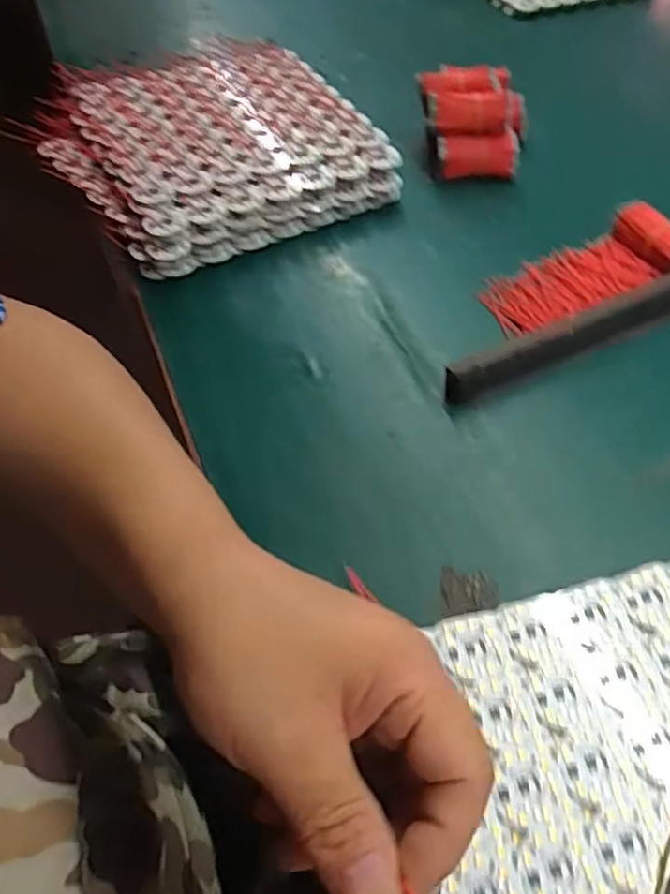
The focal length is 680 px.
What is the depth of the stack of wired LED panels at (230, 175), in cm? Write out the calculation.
Opposite edges: (37, 155), (401, 155)
True size ≈ 32.4 cm
Size in the image = 401 - 37 = 364 px
Distance = focal length · true size / size in the image = 680 · 32.4 / 364 = 60.5 cm
